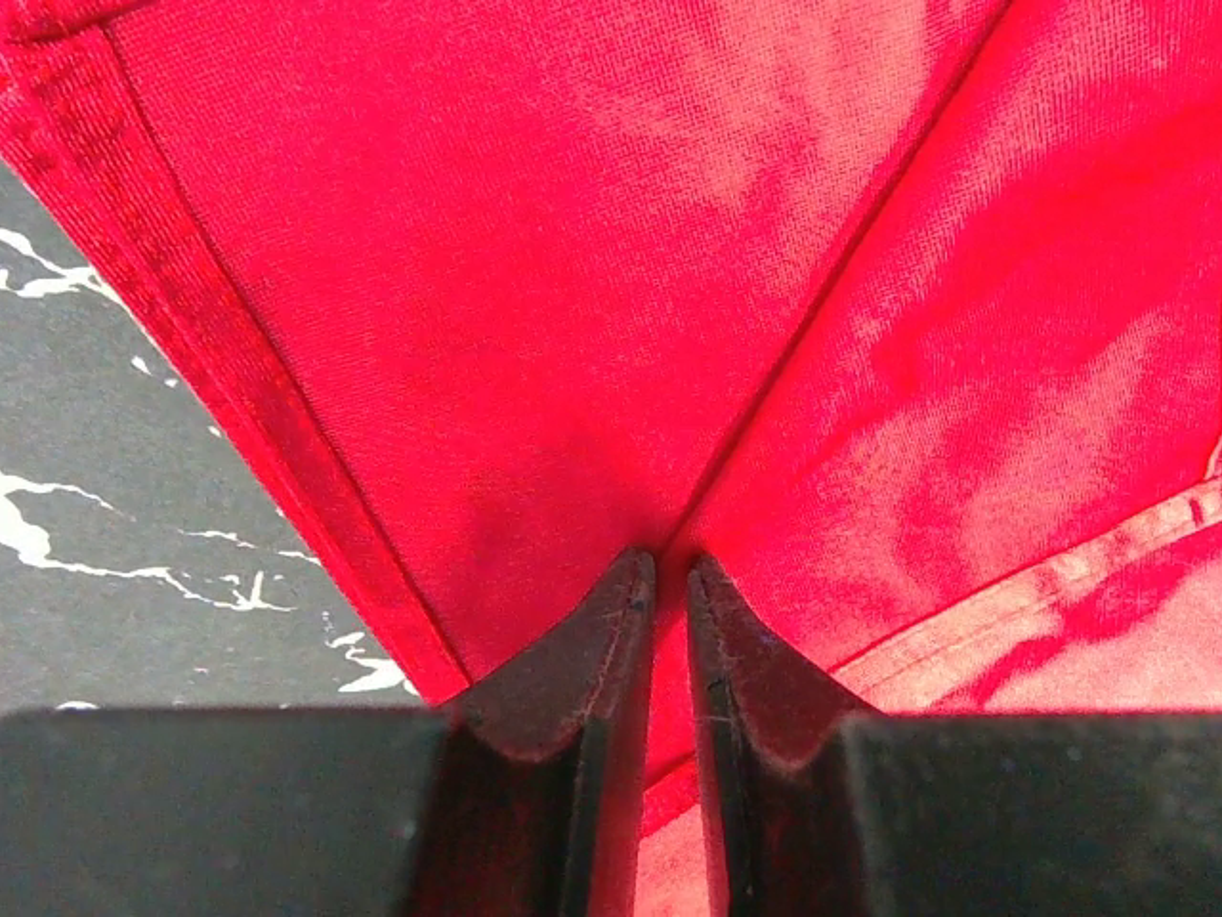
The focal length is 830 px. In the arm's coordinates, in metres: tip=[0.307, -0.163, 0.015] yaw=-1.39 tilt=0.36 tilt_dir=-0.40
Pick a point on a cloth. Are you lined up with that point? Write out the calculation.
Cloth: at (961, 306)
Where the gripper would land: (666, 564)
Offset right in the image ≈ 0.047 m
Offset up in the image ≈ 0.046 m
Image right, in the arm's axes = (cos(yaw), sin(yaw)) = (cos(-1.39), sin(-1.39)) = (0.180, -0.984)
Image up, in the arm's axes = (-sin(yaw), cos(yaw)) = (0.984, 0.180)
Move = offset right × image right + offset up × image up = 0.047 × (0.180, -0.984) + 0.046 × (0.984, 0.180) = (0.054, -0.038) m
Target = tip + move = (0.307, -0.163) + (0.054, -0.038) = (0.361, -0.201) m
Length of the move = √(0.054² + (-0.038)²) = 0.066 m
Lined up (within 0.02 m)? 0.066 ≥ 0.02, so no
